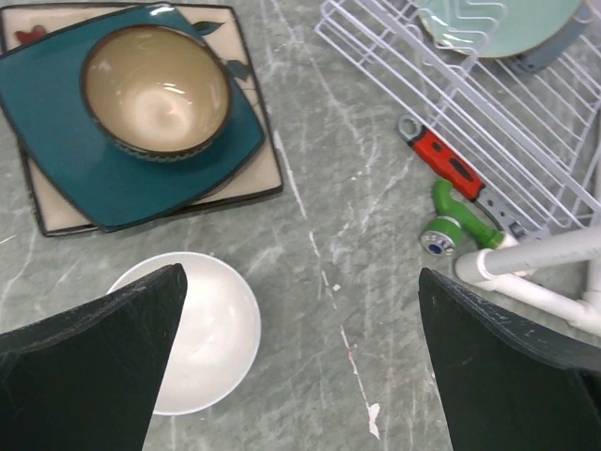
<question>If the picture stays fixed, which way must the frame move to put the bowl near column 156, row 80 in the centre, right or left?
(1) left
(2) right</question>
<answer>1</answer>
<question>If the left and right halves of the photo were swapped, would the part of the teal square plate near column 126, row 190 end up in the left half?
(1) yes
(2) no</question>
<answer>2</answer>
